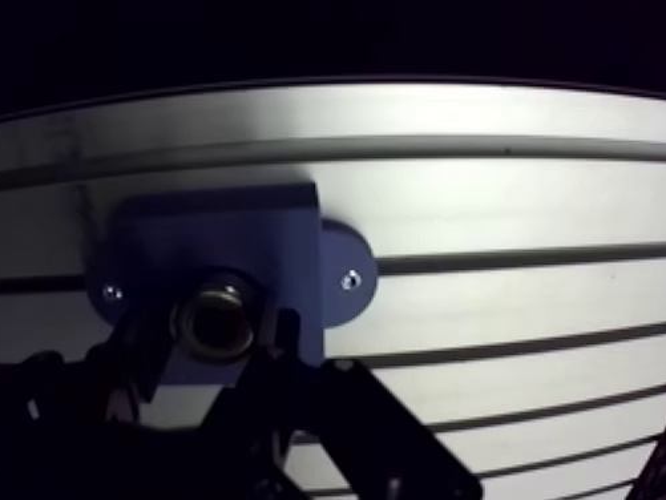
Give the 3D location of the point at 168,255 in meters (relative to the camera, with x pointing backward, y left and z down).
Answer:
(-0.173, 0.058, 0.002)

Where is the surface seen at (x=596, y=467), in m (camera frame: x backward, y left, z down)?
(-0.294, -0.184, 0.147)

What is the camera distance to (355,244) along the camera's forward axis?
0.194 metres

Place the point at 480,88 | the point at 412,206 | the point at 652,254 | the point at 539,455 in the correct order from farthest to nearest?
the point at 539,455
the point at 652,254
the point at 412,206
the point at 480,88

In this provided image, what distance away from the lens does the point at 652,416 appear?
276 millimetres

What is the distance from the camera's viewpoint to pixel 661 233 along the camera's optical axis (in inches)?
8.34

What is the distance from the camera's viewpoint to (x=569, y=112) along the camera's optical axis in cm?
18.3

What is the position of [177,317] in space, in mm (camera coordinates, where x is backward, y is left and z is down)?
(-172, 54, 23)

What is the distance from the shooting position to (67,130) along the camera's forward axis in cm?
17.0

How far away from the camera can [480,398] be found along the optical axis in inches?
9.75

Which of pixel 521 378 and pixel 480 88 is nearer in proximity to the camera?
pixel 480 88

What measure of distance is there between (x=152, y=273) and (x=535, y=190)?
0.153 metres

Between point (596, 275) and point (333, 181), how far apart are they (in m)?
0.134

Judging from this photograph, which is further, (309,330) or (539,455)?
(539,455)

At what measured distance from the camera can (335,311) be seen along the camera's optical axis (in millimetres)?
203

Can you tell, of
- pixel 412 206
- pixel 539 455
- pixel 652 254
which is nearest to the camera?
pixel 412 206

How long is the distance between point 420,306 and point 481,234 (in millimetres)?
41

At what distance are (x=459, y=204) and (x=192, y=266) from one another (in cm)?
10.5

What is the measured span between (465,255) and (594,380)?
120 mm

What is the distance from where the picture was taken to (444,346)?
0.229 m

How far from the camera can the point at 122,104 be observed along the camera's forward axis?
6.65 inches

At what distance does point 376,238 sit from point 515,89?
0.263ft

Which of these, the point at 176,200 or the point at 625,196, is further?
the point at 625,196
